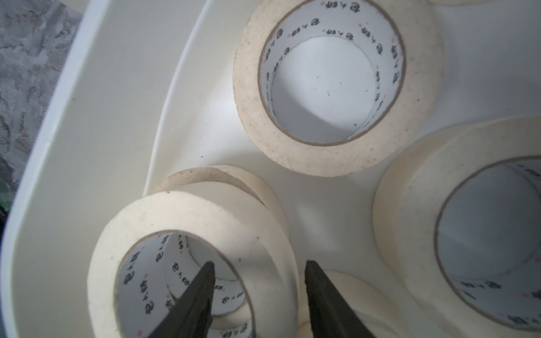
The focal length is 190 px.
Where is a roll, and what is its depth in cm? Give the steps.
Location: (393, 29)
Edges: (233, 88), (438, 88)
Apparent size = 438 - 233 = 205 px
True size: about 11.7 cm
Distance from the camera = focal length * true size / apparent size = 190 * 11.7 / 205 = 10.8 cm
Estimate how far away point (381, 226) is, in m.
0.126
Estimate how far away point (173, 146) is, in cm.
15.7
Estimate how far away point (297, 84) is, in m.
0.151
